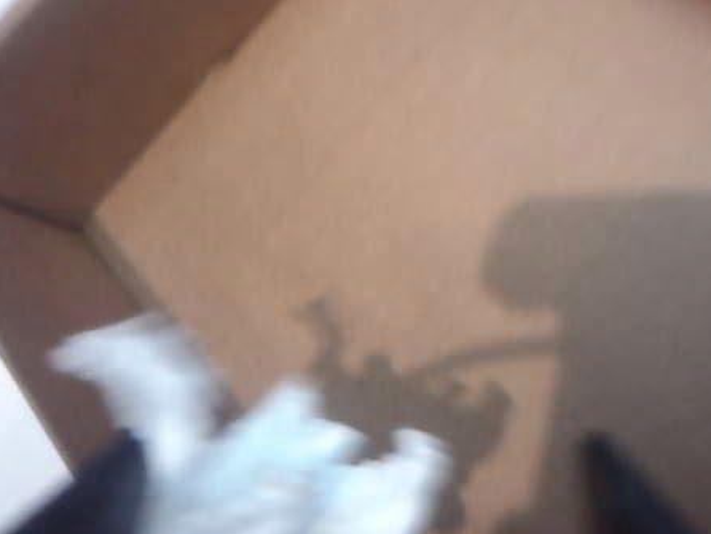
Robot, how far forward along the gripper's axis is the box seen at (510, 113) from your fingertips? ~11.0cm.
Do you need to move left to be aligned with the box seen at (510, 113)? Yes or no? No.
